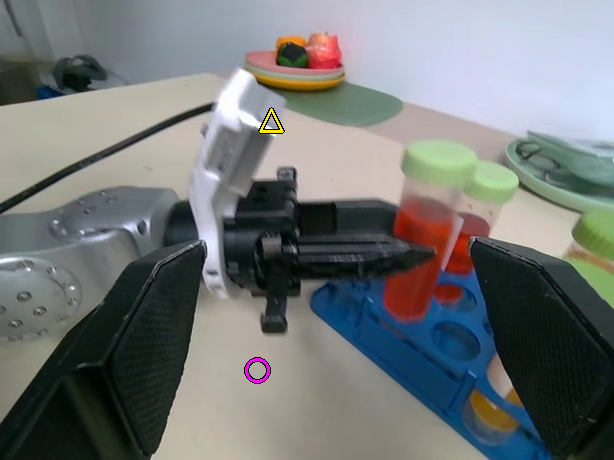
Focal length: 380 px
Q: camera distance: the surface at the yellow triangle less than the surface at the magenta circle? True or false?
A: True
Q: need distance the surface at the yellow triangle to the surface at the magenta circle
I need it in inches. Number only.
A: 6.3
